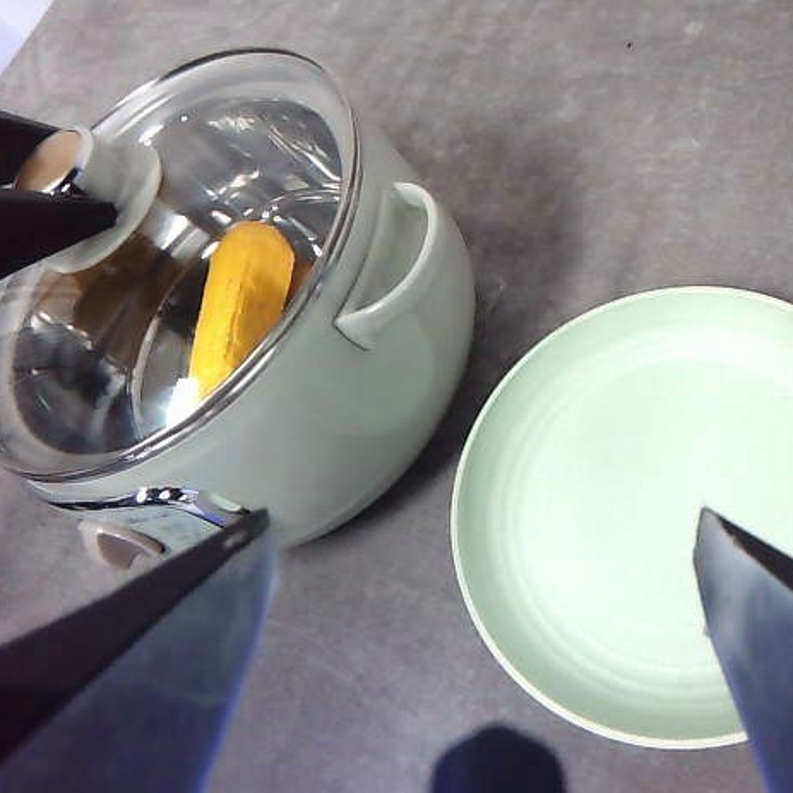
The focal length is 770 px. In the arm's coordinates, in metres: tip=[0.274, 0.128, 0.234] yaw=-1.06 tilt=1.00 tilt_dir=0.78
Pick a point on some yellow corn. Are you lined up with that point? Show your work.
Yellow corn: at (250, 274)
Spot straight below the gripper: (686, 725)
Offset right in the picture ≈ -0.192 m
Offset up in the picture ≈ 0.226 m
Picture right, in the arm's axes = (cos(yaw), sin(yaw)) = (cos(-1.06), sin(-1.06)) = (0.489, -0.872)
Picture up, in the arm's axes = (-sin(yaw), cos(yaw)) = (0.872, 0.489)
Move = offset right · picture right + offset up · picture up = -0.192 · (0.489, -0.872) + 0.226 · (0.872, 0.489) = (0.103, 0.278) m
Target = tip + move = (0.274, 0.128) + (0.103, 0.278) = (0.377, 0.406) m
Length of the move = √(0.103² + 0.278²) = 0.296 m
Lined up (within 0.02 m)? 0.296 ≥ 0.02, so no
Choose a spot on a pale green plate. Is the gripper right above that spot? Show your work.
Pale green plate: at (675, 399)
Spot straight below the gripper: (686, 725)
Offset right in the picture ≈ 0.014 m
Offset up in the picture ≈ 0.142 m
Picture right, in the arm's axes = (cos(yaw), sin(yaw)) = (cos(-1.06), sin(-1.06)) = (0.489, -0.872)
Picture up, in the arm's axes = (-sin(yaw), cos(yaw)) = (0.872, 0.489)
Move = offset right · picture right + offset up · picture up = 0.014 · (0.489, -0.872) + 0.142 · (0.872, 0.489) = (0.131, 0.057) m
Target = tip + move = (0.274, 0.128) + (0.131, 0.057) = (0.405, 0.185) m
Length of the move = √(0.131² + 0.057²) = 0.143 m
Lined up (within 0.02 m)? 0.143 ≥ 0.02, so no
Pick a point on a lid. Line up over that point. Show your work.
Lid: at (74, 351)
Spot straight below the gripper: (686, 725)
Offset right in the picture ≈ -0.298 m
Offset up in the picture ≈ 0.197 m
Picture right, in the arm's axes = (cos(yaw), sin(yaw)) = (cos(-1.06), sin(-1.06)) = (0.489, -0.872)
Picture up, in the arm's axes = (-sin(yaw), cos(yaw)) = (0.872, 0.489)
Move = offset right · picture right + offset up · picture up = -0.298 · (0.489, -0.872) + 0.197 · (0.872, 0.489) = (0.026, 0.356) m
Target = tip + move = (0.274, 0.128) + (0.026, 0.356) = (0.300, 0.484) m
Length of the move = √(0.026² + 0.356²) = 0.357 m
Lined up before the move (within 0.02 m)? 0.357 ≥ 0.02, so no
